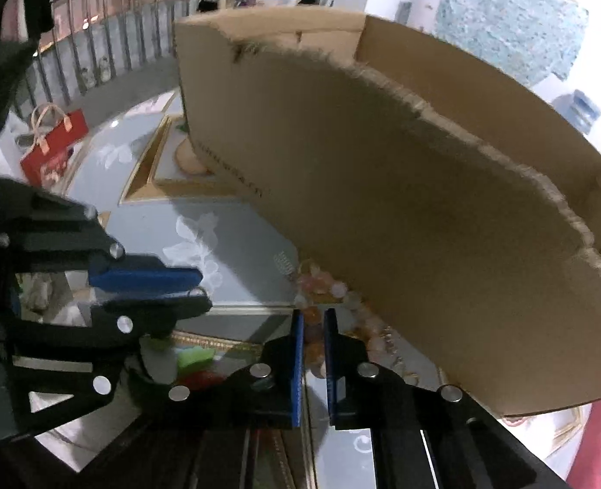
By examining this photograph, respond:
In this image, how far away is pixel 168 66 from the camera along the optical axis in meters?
1.548

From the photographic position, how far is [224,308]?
13.0 centimetres

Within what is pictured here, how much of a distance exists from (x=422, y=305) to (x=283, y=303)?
6.8 centimetres

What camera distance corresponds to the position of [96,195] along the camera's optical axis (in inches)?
6.52

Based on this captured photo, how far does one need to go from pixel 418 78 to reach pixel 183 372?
30.5 cm

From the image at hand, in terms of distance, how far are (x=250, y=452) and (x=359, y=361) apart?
47 millimetres

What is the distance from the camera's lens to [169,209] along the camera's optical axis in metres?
0.162

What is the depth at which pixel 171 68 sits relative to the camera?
1.513 meters

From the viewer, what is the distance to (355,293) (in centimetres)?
13.7

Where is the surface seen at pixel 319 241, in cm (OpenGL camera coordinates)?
(0.9, 0.1, -12.6)

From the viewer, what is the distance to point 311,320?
0.130 metres

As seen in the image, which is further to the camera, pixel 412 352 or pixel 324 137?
pixel 412 352

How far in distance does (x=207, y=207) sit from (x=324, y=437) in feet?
0.487

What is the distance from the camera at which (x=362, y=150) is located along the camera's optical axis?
0.070 metres

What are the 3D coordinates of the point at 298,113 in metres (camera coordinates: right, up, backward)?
(-0.001, 0.042, -0.079)

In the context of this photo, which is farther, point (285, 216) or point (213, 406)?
point (285, 216)

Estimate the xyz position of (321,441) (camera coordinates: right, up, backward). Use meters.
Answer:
(0.008, -0.089, -0.096)

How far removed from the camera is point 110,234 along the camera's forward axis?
0.148 meters

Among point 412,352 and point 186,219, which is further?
point 186,219

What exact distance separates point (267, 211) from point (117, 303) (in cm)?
9.4

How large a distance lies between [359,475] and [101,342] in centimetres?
12.8

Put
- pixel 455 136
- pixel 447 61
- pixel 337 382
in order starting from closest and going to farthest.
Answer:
pixel 455 136 → pixel 337 382 → pixel 447 61

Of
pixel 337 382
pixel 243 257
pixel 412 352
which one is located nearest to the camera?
pixel 337 382
